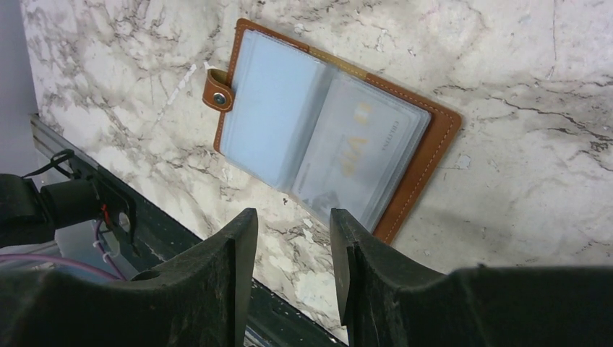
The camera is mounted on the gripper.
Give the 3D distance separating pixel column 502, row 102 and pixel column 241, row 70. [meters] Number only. 0.157
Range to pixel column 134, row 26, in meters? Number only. 0.318
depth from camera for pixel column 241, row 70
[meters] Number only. 0.214
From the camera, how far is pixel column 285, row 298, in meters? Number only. 0.272
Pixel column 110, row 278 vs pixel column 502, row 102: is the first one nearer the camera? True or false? false
